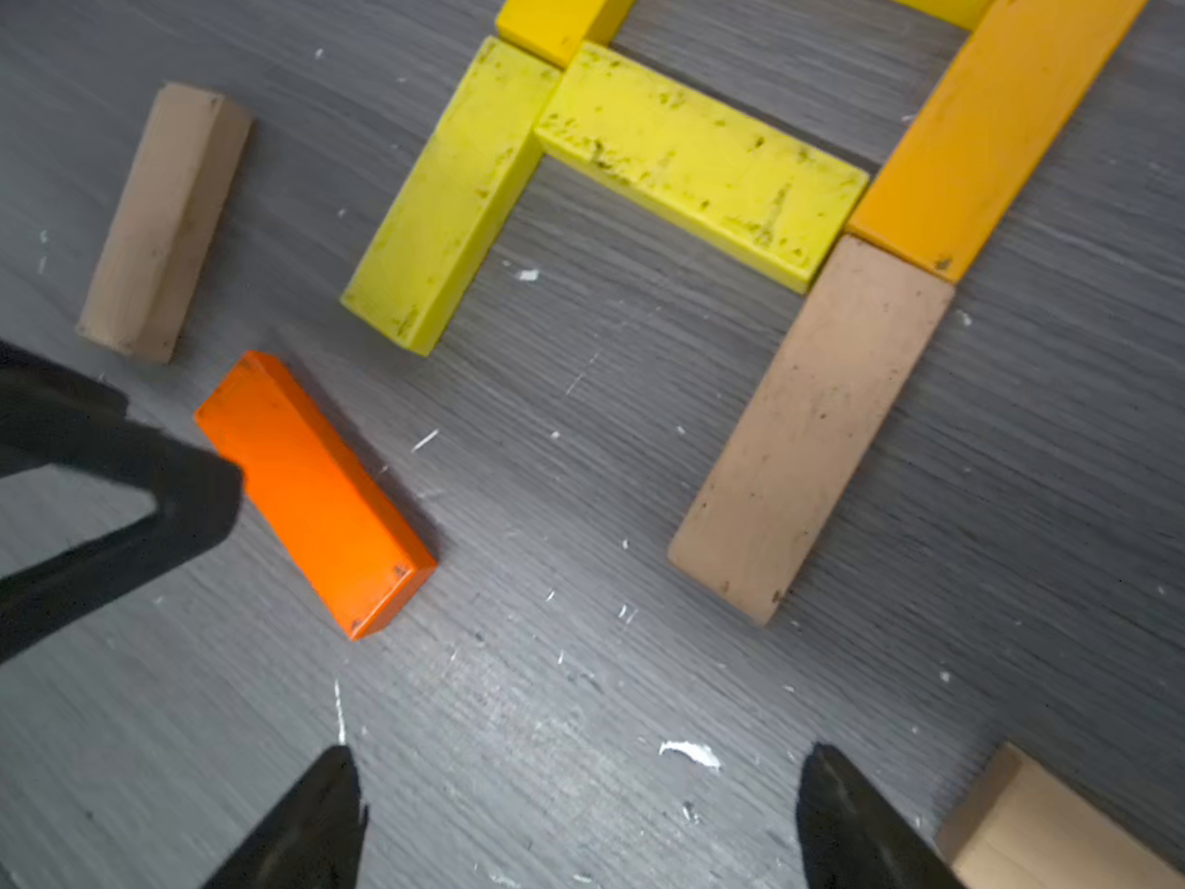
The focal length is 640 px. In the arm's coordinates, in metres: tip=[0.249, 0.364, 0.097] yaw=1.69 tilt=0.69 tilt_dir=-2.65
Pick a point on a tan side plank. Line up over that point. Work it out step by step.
Tan side plank: pixel (812, 427)
Going straight down, the gripper lands at: (687, 665)
Offset right in the image ≈ 0.034 m
Offset up in the image ≈ 0.056 m
Image right, in the arm's axes = (cos(yaw), sin(yaw)) = (cos(1.69), sin(1.69)) = (-0.119, 0.993)
Image up, in the arm's axes = (-sin(yaw), cos(yaw)) = (-0.993, -0.119)
Move = offset right × image right + offset up × image up = 0.034 × (-0.119, 0.993) + 0.056 × (-0.993, -0.119) = (-0.060, 0.027) m
New position = tip + move = (0.249, 0.364) + (-0.060, 0.027) = (0.189, 0.391) m
Distance to move = √((-0.060)² + 0.027²) = 0.066 m
Lined up already (within 0.02 m)? 0.066 ≥ 0.02, so no
